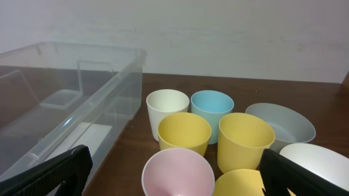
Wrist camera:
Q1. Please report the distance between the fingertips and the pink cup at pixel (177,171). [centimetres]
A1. 14.7 centimetres.

